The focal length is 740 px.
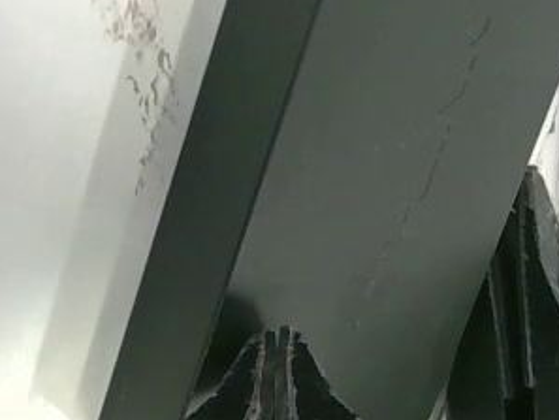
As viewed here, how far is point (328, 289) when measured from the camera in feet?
0.519

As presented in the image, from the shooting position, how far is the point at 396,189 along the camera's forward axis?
0.164m

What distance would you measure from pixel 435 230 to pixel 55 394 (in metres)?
0.096

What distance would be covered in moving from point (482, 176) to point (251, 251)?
0.076 meters

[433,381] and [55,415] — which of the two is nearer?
[55,415]

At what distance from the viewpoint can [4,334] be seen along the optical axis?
0.138 metres

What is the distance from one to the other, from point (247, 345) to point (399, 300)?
5.3 cm

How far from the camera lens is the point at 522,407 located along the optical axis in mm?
223

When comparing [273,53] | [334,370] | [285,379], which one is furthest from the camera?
[334,370]

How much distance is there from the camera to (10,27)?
0.123 metres

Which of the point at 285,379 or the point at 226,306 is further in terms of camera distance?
the point at 226,306

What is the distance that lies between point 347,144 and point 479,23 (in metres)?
0.046

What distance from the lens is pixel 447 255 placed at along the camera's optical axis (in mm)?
188

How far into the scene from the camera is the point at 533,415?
0.220m

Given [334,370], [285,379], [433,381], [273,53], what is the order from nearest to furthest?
[285,379]
[273,53]
[334,370]
[433,381]

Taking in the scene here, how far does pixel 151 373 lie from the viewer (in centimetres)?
14.8

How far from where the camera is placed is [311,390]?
11.1cm

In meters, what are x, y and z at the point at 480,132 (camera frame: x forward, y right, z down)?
(0.180, 0.049, -0.019)

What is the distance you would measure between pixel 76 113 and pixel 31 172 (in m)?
0.013

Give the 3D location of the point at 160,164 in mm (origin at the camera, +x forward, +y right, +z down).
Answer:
(152, -24, -9)

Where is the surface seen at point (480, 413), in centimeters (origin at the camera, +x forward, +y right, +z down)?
(22.7, 6.3, 6.4)

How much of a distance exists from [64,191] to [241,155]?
34 millimetres

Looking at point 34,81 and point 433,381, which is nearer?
point 34,81
